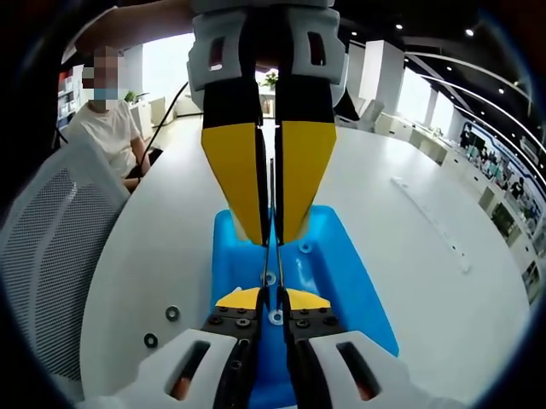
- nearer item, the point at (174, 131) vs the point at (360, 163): the point at (360, 163)
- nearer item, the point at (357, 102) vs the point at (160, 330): the point at (160, 330)
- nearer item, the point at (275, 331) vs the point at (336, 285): the point at (275, 331)
